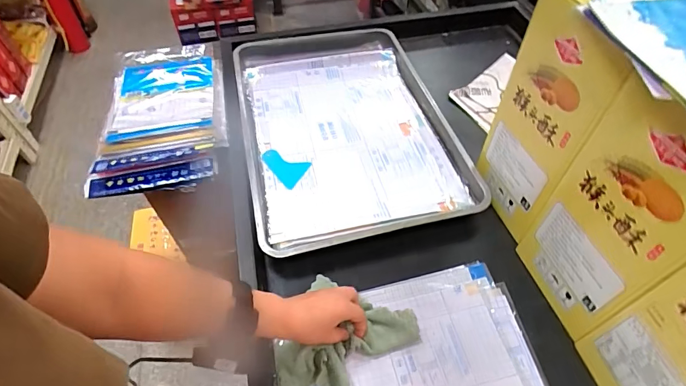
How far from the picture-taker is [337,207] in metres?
0.662

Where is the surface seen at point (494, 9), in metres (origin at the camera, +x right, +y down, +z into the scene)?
(0.372, -0.451, 0.970)

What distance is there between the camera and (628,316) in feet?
1.487

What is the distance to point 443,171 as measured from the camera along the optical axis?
72.1cm

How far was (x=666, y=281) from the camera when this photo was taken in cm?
39.8

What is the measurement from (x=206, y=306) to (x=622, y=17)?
1.673ft

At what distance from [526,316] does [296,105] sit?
583 millimetres

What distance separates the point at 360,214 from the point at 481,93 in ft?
1.367

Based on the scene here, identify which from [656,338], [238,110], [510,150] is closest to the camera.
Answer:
[656,338]

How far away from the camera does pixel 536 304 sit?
0.608 meters

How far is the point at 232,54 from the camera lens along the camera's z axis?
2.849 ft

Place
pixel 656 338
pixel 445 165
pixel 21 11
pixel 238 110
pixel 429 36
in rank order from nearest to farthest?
pixel 656 338 → pixel 445 165 → pixel 238 110 → pixel 429 36 → pixel 21 11

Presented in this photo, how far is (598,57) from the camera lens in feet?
1.384

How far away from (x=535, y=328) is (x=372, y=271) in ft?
0.850

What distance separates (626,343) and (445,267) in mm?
245

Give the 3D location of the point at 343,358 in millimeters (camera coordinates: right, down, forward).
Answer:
(0, 223, 532)

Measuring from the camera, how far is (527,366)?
1.756ft

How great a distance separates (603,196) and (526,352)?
24.2 centimetres

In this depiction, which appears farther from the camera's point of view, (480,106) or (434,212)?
(480,106)

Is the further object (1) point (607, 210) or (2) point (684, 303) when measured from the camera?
(1) point (607, 210)

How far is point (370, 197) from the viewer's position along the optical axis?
666 millimetres

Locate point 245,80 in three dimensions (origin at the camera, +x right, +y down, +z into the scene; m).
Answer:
(-0.209, -0.241, 0.849)

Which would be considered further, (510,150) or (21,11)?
(21,11)
